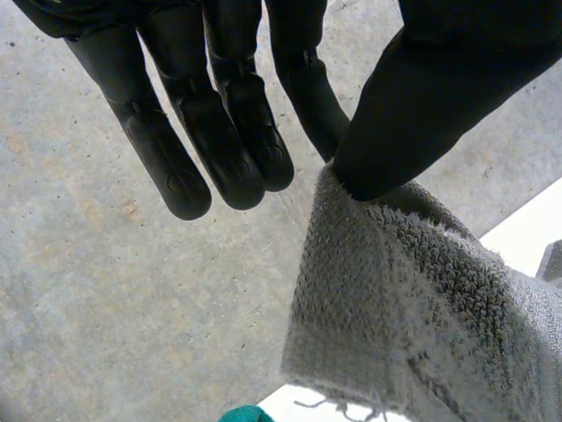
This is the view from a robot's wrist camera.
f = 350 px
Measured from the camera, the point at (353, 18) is 72cm away.
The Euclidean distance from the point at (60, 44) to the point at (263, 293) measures 56cm.
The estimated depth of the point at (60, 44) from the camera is 60cm.
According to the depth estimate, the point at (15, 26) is 59cm from the camera.
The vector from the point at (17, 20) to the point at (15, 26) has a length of 1cm.
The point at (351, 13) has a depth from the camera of 72cm.
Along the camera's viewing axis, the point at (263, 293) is 64cm out.
